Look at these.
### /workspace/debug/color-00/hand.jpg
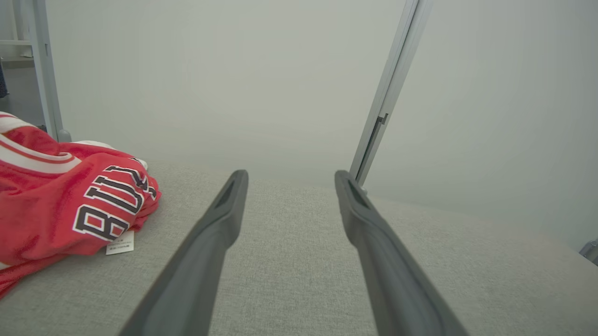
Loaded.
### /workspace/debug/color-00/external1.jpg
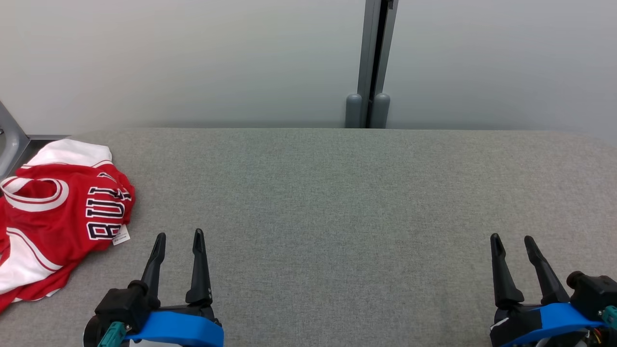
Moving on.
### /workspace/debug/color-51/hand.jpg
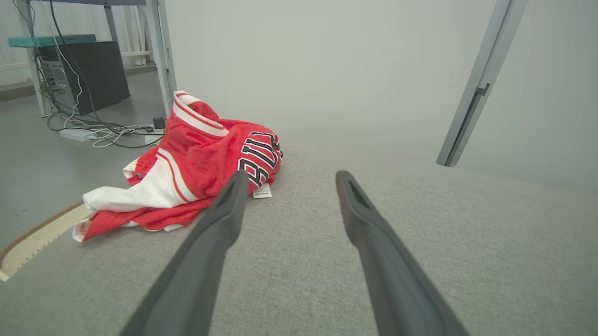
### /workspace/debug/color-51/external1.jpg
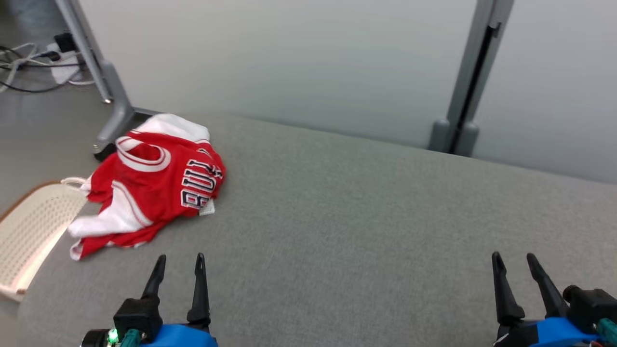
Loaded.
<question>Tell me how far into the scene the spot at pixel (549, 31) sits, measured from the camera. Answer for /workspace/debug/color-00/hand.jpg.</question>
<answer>Estimated at 0.586 m.</answer>
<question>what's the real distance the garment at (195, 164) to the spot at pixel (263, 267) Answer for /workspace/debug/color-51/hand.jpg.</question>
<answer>Close to 0.144 m.</answer>
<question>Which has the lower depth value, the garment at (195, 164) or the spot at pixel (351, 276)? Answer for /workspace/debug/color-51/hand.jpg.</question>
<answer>Pretty sure it's the spot at pixel (351, 276).</answer>
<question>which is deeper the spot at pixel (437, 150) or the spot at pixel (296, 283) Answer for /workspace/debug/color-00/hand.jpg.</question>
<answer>The spot at pixel (437, 150) is further away.</answer>
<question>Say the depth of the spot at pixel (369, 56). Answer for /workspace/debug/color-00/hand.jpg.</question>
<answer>Around 0.636 m.</answer>
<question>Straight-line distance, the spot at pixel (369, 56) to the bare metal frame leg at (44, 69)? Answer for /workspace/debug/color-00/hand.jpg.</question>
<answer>Best guess: 0.985 m.</answer>
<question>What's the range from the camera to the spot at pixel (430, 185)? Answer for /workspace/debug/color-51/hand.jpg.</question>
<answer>I'd say 0.380 m.</answer>
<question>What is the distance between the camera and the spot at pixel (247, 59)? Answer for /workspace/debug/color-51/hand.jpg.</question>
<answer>Somewhere near 0.774 m.</answer>
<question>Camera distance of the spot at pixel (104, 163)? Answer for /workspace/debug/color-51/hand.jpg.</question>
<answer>The depth is 1.203 m.</answer>
